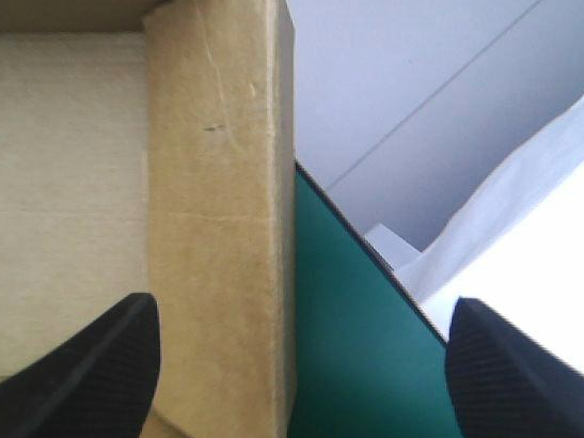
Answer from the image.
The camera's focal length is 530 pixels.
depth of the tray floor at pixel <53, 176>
~269 mm
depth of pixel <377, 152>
~970 mm
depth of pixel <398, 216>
~980 mm
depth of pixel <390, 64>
~954 mm
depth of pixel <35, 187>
~270 mm
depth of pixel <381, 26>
~948 mm
